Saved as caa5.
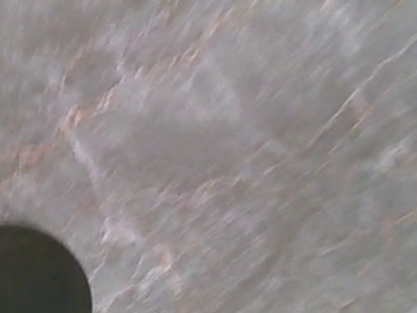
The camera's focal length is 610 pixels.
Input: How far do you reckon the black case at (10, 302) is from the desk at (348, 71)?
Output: About 18.9 cm apart.
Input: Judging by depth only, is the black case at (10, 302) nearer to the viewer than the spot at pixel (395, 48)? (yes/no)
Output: yes
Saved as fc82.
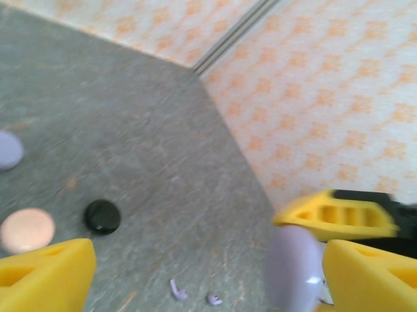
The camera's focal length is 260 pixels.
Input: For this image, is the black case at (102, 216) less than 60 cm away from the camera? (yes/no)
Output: yes
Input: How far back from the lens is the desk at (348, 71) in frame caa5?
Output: Roughly 29.3 cm from the viewpoint.
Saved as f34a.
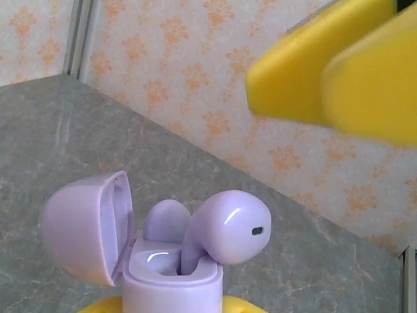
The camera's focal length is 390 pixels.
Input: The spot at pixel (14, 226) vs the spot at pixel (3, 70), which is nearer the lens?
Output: That's the spot at pixel (14, 226).
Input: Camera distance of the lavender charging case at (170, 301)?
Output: It's about 6.7 cm away.
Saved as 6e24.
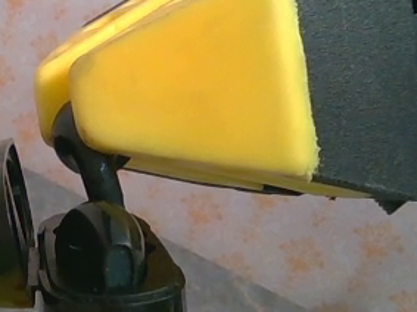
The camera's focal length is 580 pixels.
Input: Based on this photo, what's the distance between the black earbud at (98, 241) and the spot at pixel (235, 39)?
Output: That's roughly 3.8 cm.
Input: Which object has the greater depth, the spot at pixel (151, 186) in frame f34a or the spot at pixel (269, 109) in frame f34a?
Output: The spot at pixel (151, 186) in frame f34a, I'd say.
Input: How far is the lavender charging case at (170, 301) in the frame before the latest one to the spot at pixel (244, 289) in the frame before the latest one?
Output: Straight line: 41.2 cm.
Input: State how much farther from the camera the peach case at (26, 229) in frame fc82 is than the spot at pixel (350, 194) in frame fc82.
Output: It's 11.1 cm deeper.
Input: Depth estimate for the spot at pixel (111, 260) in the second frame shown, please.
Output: The spot at pixel (111, 260) in the second frame shown sits about 33.3 cm away.
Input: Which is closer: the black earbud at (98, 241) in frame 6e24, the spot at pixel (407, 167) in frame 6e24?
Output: The black earbud at (98, 241) in frame 6e24 is closest.
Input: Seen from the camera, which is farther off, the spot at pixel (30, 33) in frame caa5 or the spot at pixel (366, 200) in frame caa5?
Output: That would be the spot at pixel (366, 200) in frame caa5.
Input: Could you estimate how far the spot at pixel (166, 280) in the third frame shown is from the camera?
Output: 6.8 cm.
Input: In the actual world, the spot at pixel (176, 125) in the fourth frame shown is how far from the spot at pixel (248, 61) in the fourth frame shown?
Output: Estimated: 1.5 cm.
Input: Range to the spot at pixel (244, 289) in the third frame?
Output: About 45.5 cm from the camera.
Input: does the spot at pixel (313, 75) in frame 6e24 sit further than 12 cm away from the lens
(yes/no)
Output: no
